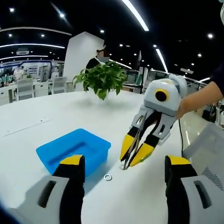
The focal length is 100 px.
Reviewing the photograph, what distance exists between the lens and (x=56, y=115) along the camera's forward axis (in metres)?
0.479

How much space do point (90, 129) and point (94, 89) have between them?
319 millimetres

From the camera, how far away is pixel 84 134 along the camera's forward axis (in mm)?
297

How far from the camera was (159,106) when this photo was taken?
7.16 inches

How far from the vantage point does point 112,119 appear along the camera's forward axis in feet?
1.759

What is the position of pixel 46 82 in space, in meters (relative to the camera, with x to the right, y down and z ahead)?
(-1.757, -0.755, 2.102)

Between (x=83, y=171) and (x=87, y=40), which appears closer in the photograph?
(x=83, y=171)

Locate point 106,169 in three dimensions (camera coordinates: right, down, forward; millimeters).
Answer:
(-18, 146, 221)

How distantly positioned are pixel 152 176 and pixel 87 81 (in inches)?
25.27

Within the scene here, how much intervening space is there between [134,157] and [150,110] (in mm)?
110

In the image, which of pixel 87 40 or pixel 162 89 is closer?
pixel 162 89

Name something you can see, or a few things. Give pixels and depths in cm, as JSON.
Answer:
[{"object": "potted plant", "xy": [101, 80], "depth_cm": 58.1}]

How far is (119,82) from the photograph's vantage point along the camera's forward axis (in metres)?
0.662

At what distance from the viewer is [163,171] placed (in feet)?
0.686

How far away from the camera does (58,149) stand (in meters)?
0.232

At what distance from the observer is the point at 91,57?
3.037 m

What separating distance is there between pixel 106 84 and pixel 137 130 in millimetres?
516

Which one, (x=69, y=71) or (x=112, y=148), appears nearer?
(x=112, y=148)
